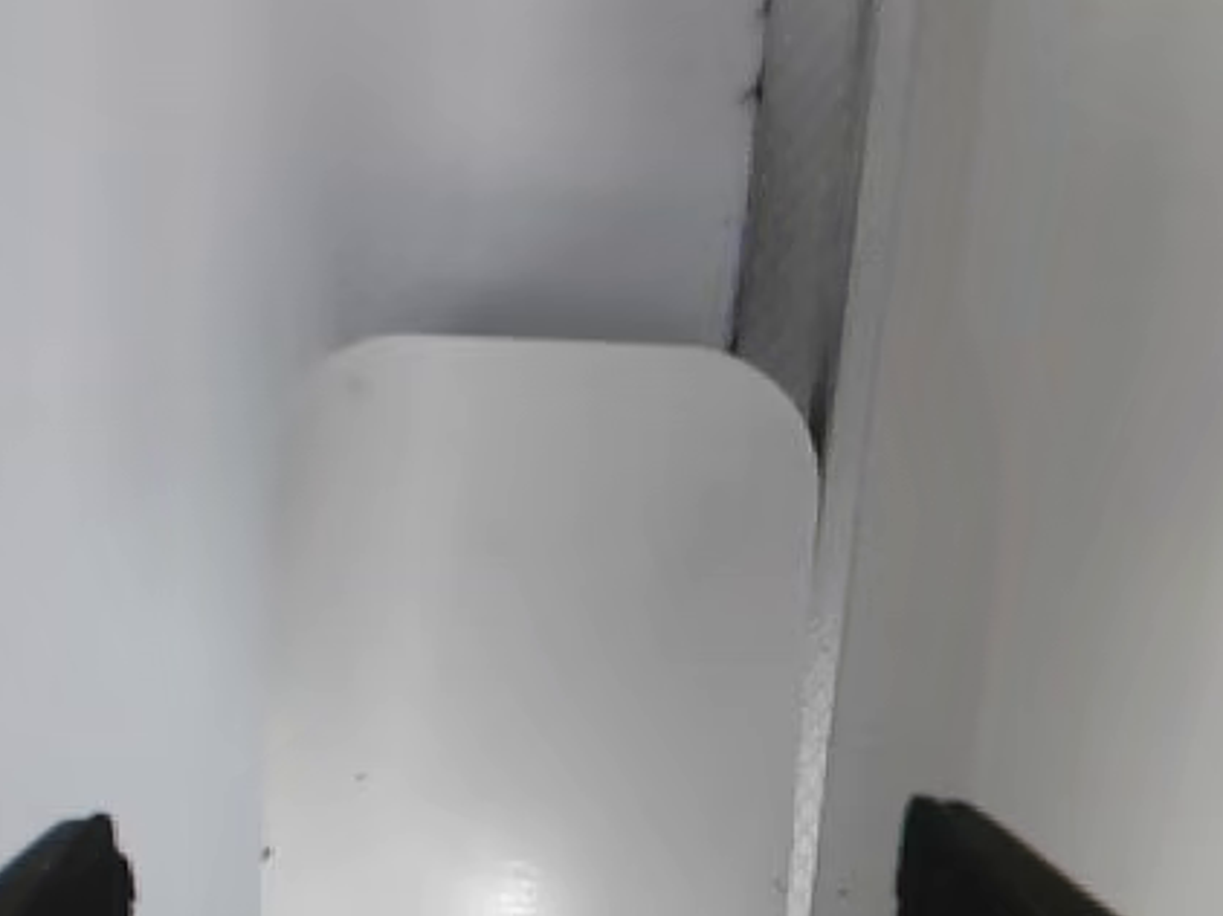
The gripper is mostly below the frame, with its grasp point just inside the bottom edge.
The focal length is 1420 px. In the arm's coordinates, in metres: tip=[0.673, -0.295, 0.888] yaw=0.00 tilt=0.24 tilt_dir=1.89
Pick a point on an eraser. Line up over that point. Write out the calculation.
Eraser: at (528, 546)
Where the gripper would land: (531, 721)
Offset right in the image ≈ -0.001 m
Offset up in the image ≈ 0.022 m
Image right, in the arm's axes = (cos(yaw), sin(yaw)) = (cos(0.00), sin(0.00)) = (1.000, 0.000)
Image up, in the arm's axes = (-sin(yaw), cos(yaw)) = (0.000, 1.000)
Move = offset right × image right + offset up × image up = -0.001 × (1.000, 0.000) + 0.022 × (0.000, 1.000) = (-0.001, 0.022) m
Target = tip + move = (0.673, -0.295) + (-0.001, 0.022) = (0.672, -0.273) m
Length of the move = √((-0.001)² + 0.022²) = 0.022 m
Lined up already (within 0.02 m)? 0.022 ≥ 0.02, so no
